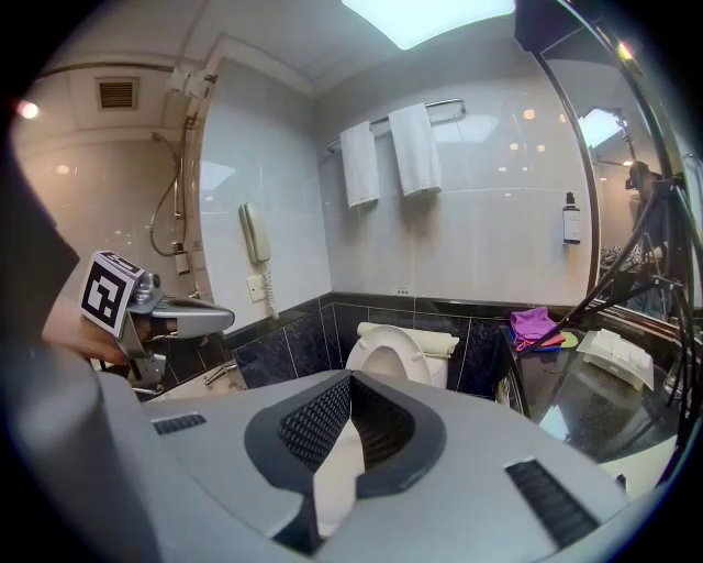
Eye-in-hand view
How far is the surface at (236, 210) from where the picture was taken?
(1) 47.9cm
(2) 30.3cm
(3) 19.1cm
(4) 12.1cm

(1)

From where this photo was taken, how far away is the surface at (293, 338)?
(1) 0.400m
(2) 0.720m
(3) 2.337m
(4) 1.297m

(2)

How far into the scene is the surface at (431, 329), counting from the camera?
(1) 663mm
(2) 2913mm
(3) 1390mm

(1)

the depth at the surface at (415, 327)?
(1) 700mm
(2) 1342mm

(1)

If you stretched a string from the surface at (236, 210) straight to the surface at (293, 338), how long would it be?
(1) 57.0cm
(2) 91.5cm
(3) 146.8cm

(1)

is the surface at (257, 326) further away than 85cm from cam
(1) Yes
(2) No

(2)

